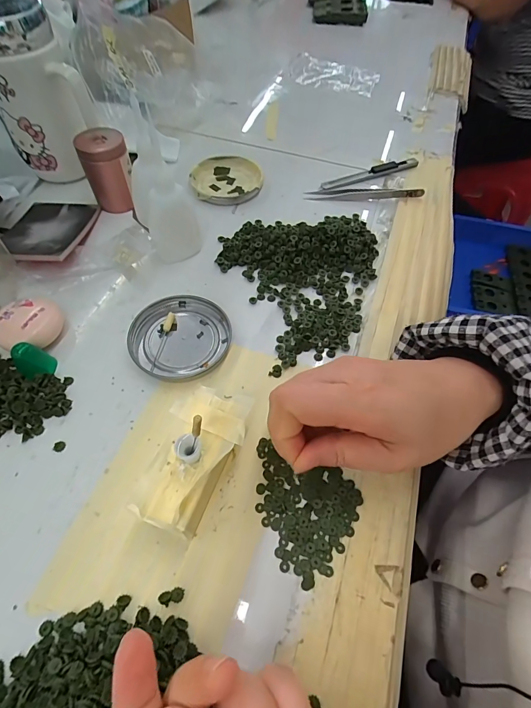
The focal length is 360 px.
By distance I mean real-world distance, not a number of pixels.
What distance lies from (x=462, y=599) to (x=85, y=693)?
0.243 metres

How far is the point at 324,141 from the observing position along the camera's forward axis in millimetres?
620

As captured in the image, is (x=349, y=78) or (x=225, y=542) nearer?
(x=225, y=542)

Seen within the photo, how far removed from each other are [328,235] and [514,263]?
36.53 inches

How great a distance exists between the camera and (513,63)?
2.789 ft

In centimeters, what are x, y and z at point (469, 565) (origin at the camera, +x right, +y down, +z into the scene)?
(15.0, 15.6, 26.4)

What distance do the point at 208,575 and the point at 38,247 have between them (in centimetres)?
29.8

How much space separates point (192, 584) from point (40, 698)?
8.0 centimetres

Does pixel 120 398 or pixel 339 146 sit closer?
pixel 120 398

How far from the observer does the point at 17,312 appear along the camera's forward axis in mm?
274

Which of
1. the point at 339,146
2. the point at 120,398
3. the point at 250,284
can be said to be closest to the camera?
the point at 120,398

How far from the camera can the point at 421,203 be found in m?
0.389

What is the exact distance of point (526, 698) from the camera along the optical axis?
0.544ft

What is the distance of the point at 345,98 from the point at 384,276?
1.282 feet

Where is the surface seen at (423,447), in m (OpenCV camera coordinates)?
(0.086, 0.051, 0.195)

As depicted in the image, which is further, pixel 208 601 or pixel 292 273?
pixel 292 273

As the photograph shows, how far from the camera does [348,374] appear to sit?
19.0cm

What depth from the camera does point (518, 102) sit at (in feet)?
2.962

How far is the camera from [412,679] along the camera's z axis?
0.911ft

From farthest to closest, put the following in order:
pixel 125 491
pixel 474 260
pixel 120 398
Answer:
1. pixel 474 260
2. pixel 120 398
3. pixel 125 491

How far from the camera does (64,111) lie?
1.116 ft

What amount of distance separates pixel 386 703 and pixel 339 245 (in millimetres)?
321

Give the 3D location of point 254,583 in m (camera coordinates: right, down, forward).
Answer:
(-0.006, 0.132, 0.207)
